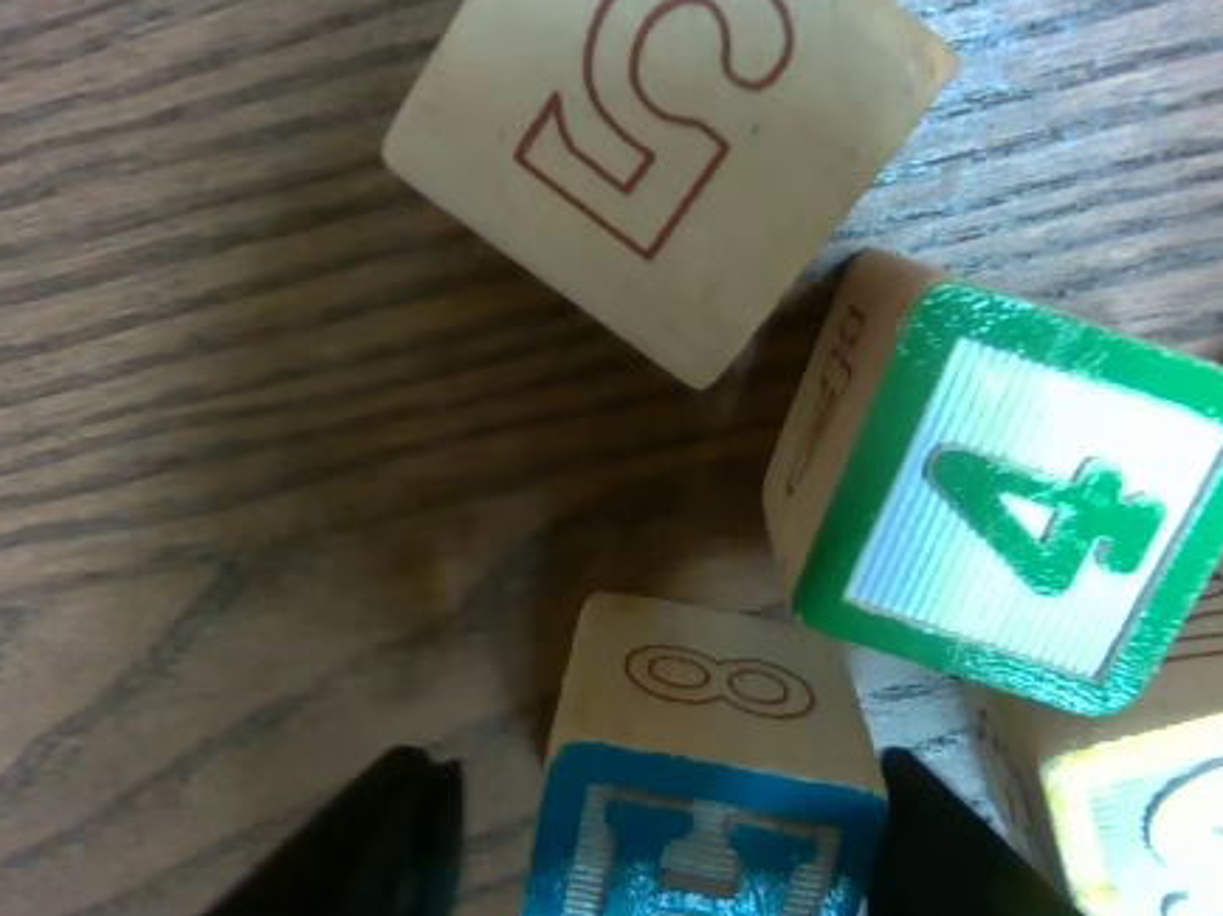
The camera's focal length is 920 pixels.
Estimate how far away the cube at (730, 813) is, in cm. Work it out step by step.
Actual size: about 2.9 cm
Endpoints: (547, 782), (877, 838)
Size in the image = sqrt((877 - 547)^2 + (838 - 782)^2) = 335 px
Distance = focal length * actual size / size in the image = 920 * 2.9 / 335 = 8.0 cm
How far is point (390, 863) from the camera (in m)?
0.07
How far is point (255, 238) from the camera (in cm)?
9.8
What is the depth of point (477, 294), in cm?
9.8
